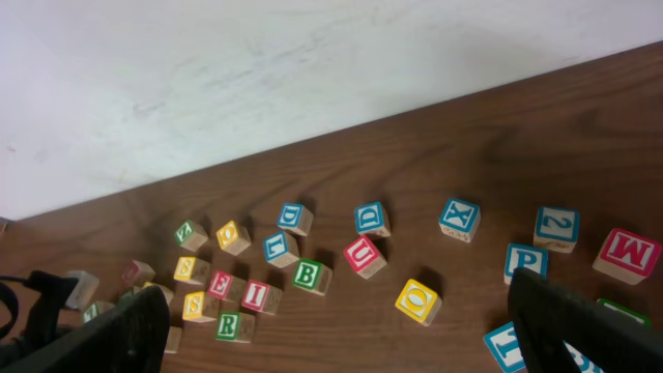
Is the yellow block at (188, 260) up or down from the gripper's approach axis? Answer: Down.
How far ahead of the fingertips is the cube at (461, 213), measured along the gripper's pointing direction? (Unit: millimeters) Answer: 212 millimeters.
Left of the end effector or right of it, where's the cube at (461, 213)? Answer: Right.
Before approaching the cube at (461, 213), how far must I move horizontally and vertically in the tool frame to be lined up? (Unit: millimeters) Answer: Right 127 millimeters / down 89 millimeters.
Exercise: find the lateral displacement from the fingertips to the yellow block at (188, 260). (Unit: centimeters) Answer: Left 19.0 centimeters.
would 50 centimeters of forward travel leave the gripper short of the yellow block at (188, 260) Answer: No.
